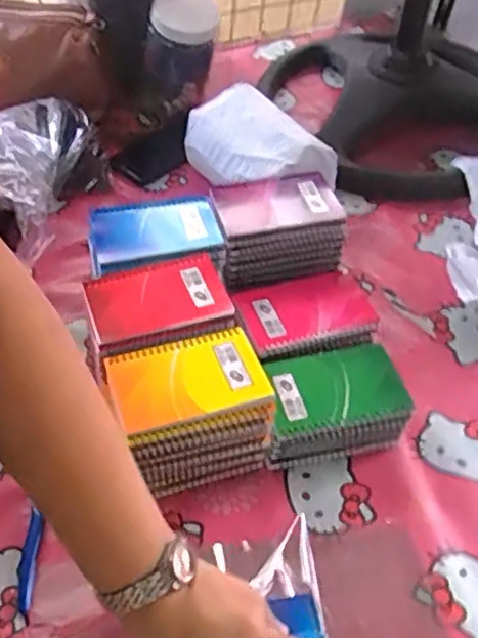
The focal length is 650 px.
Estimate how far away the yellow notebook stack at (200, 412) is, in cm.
60.8
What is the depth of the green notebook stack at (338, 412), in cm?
64.1
